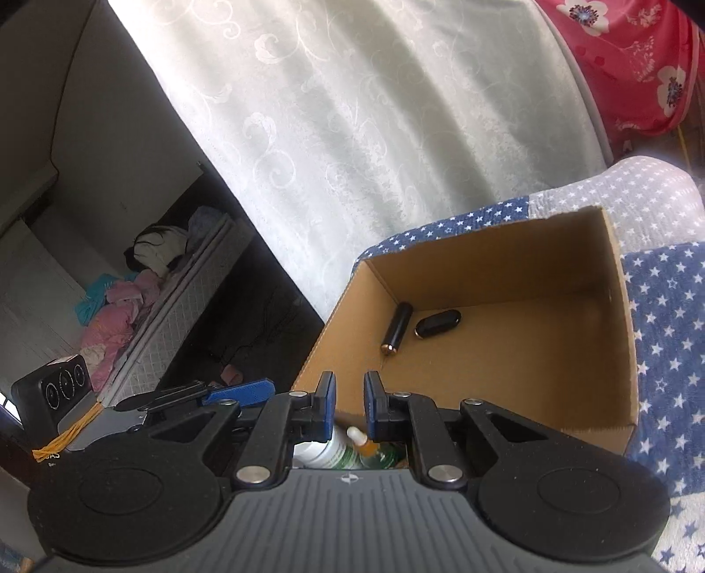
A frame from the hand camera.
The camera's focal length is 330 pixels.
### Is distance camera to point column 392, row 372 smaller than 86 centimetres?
yes

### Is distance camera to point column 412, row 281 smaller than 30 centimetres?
no

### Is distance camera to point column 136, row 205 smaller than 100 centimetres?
no

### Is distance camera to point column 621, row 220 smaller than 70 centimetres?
yes

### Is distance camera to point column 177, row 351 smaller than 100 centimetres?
no

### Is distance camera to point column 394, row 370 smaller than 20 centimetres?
no

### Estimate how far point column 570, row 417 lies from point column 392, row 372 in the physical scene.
23.5 centimetres

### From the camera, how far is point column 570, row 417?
24.2 centimetres

